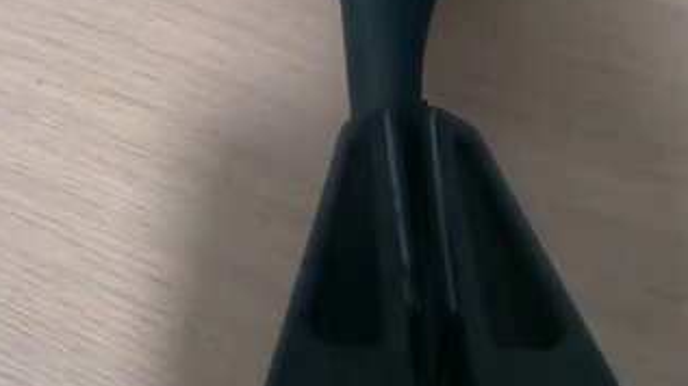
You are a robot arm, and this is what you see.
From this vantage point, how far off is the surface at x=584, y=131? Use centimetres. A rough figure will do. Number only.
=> 14
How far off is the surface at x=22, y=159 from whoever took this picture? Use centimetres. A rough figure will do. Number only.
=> 15
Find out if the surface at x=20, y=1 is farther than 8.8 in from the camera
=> no
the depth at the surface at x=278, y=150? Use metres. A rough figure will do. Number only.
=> 0.15
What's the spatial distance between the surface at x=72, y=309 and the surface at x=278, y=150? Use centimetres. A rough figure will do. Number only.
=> 5
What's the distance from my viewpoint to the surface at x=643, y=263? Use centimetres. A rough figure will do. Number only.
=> 13
